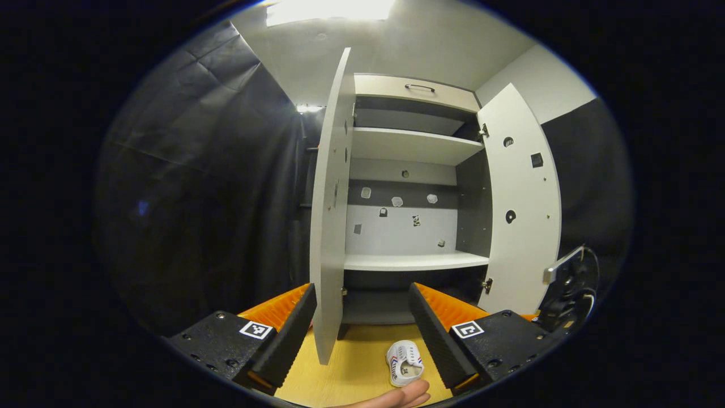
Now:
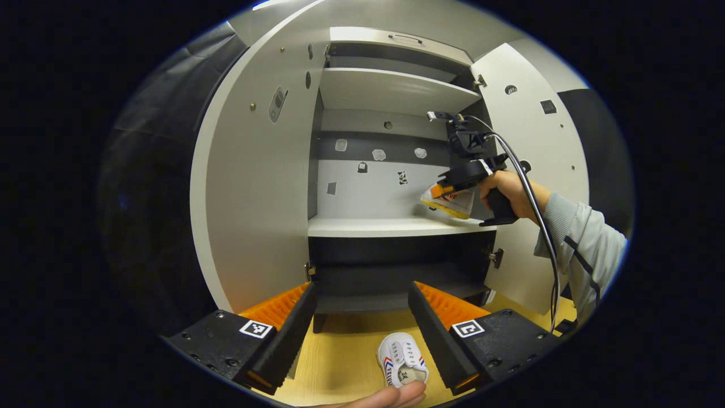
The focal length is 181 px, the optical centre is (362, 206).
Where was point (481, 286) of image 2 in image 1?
hidden
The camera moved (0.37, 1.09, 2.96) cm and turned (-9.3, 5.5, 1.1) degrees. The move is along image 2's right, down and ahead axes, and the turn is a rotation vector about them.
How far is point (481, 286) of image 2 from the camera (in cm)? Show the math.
In image 1: hidden, so can't triangulate
Estimated depth ≈ 39.1 cm
